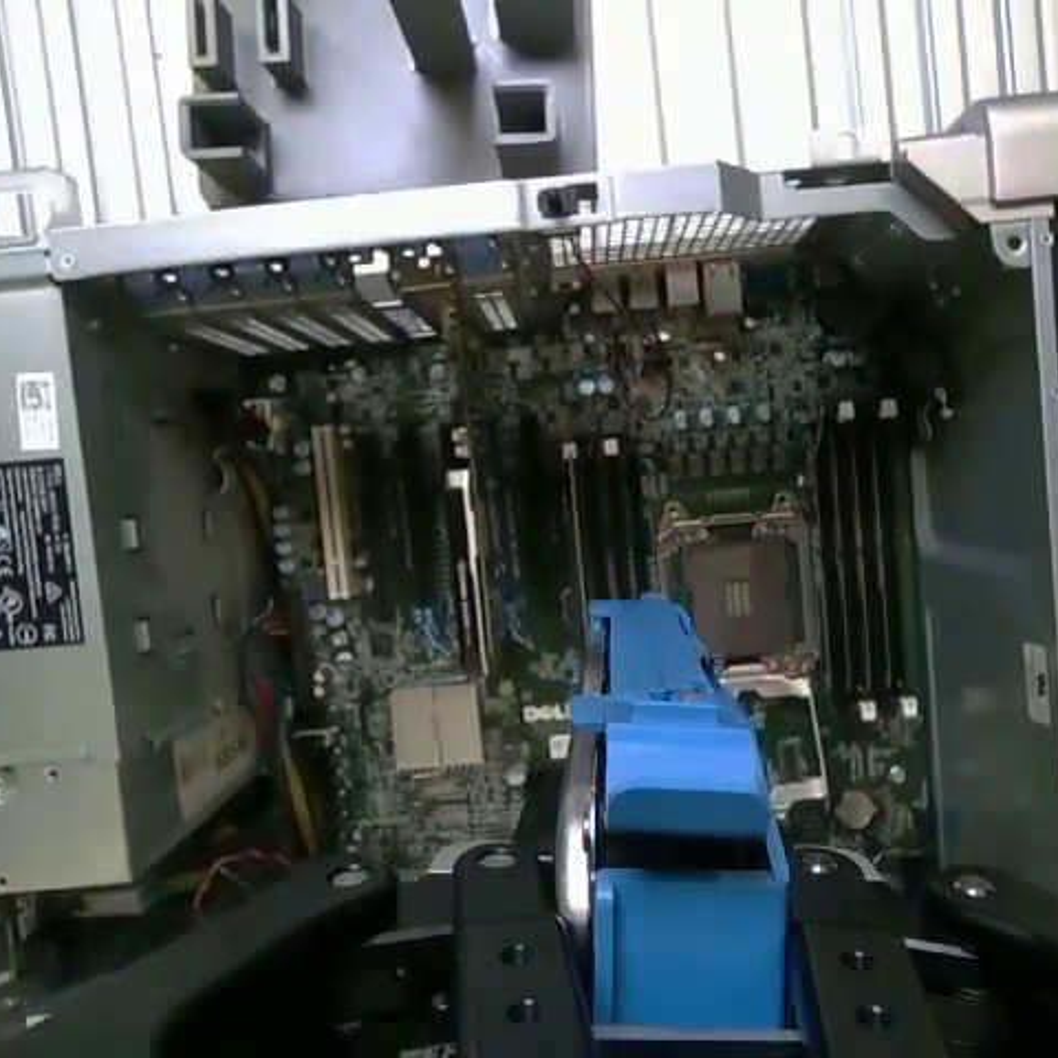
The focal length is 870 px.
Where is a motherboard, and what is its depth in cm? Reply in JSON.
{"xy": [481, 479], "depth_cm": 38.3}
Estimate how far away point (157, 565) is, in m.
0.34
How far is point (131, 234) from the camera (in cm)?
28.2
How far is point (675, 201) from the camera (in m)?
0.28
